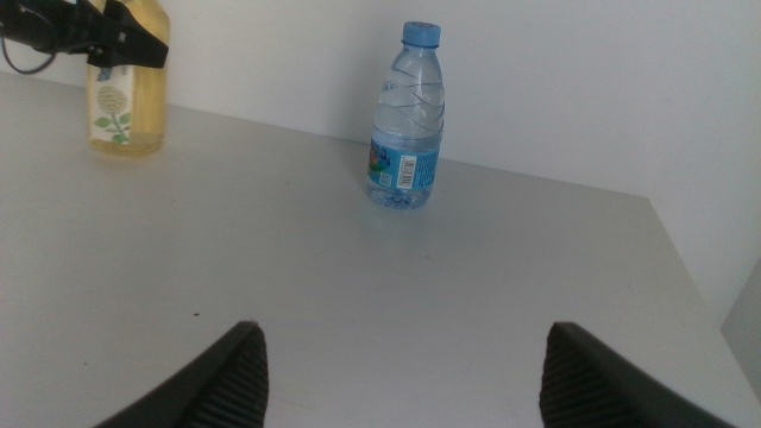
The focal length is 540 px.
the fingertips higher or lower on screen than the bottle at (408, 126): lower
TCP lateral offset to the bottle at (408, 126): 0.018 meters to the right
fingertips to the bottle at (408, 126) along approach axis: 0.380 meters
